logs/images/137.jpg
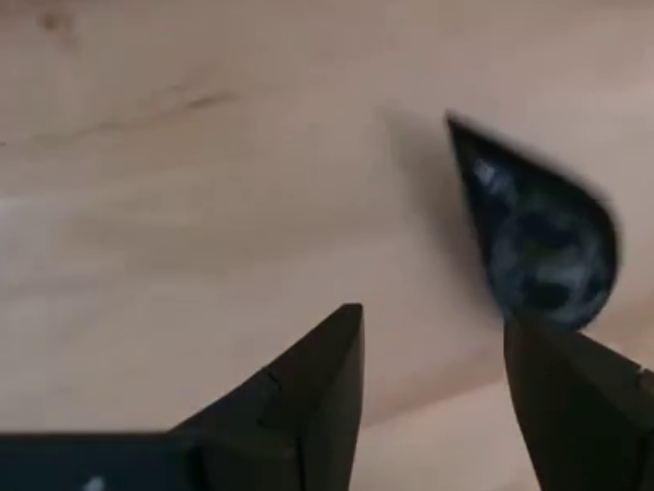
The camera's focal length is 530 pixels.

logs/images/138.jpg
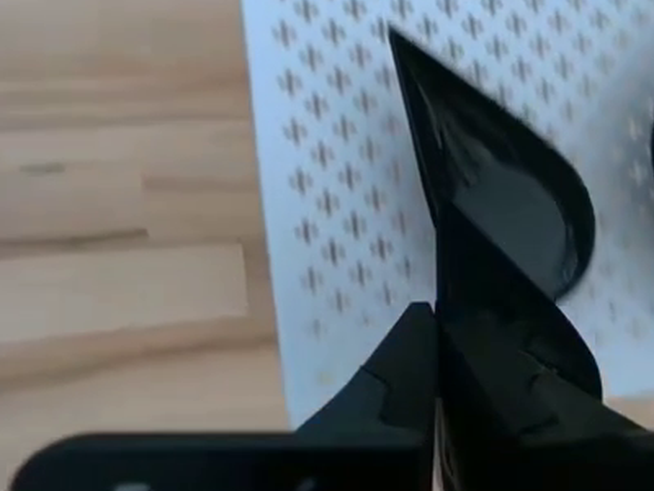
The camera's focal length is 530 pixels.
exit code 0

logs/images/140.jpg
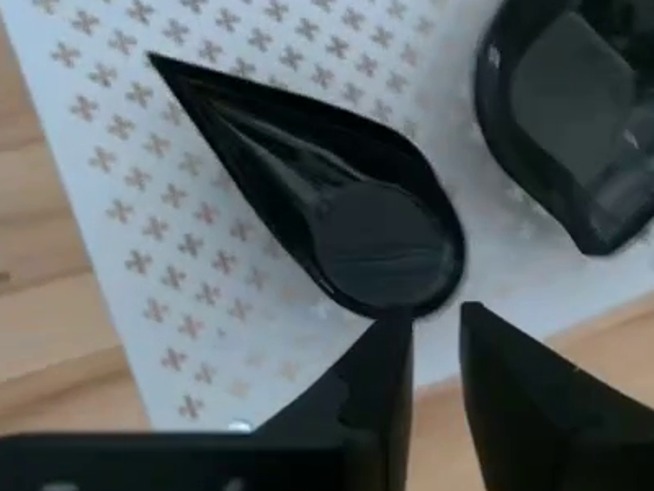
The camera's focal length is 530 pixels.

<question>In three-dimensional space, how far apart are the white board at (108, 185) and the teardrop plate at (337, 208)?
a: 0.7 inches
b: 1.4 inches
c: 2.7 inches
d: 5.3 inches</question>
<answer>c</answer>
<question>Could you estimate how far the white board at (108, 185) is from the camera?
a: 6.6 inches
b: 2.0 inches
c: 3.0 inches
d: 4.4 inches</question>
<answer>a</answer>
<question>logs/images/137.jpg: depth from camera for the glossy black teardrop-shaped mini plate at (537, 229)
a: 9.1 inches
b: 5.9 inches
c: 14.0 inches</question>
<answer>b</answer>
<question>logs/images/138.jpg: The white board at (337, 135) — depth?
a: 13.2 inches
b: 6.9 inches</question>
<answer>b</answer>
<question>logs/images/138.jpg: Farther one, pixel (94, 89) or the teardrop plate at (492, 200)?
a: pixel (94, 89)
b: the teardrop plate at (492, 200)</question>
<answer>a</answer>
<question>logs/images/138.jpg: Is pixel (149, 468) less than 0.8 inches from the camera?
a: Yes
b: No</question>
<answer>b</answer>
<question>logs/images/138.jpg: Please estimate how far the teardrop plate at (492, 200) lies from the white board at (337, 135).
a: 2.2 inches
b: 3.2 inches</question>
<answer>a</answer>
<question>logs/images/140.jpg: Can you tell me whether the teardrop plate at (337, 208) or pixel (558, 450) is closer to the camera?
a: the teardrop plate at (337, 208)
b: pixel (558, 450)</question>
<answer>b</answer>
